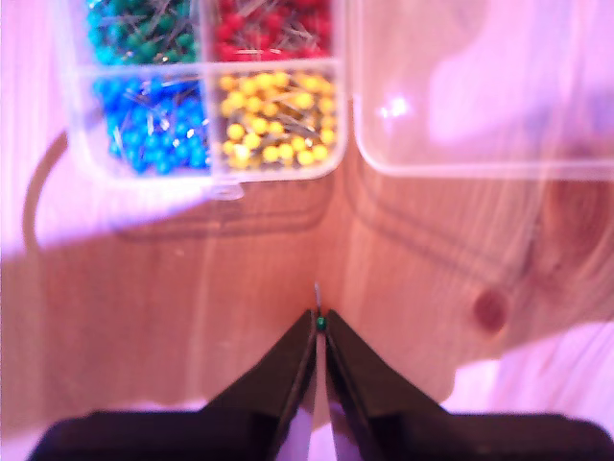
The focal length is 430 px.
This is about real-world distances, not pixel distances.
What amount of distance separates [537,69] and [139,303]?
13.1 centimetres

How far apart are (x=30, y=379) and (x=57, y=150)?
7.2 centimetres

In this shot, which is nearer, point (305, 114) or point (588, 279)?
point (305, 114)

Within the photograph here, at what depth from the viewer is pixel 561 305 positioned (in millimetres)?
134

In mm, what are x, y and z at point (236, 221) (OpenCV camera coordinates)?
(-22, -3, 125)

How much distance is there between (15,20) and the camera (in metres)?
0.112

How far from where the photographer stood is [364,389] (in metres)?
0.086

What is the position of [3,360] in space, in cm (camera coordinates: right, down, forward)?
(-9.5, 3.9, 13.3)

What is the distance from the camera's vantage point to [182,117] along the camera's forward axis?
0.112 metres

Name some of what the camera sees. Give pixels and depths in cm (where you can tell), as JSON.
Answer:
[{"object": "clear open lid", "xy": [480, 96]}, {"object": "organiser box", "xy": [279, 173], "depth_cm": 10.9}, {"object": "dark green pin", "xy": [318, 324], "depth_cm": 12.7}, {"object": "table", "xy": [193, 318], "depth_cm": 13.2}]

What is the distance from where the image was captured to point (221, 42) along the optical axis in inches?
4.25

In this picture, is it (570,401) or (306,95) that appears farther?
(570,401)

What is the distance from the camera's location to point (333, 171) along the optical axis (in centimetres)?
12.3

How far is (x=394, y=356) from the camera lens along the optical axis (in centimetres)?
13.6

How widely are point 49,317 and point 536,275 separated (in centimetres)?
14.7

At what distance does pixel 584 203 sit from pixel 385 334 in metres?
0.070

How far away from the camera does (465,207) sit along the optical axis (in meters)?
0.126
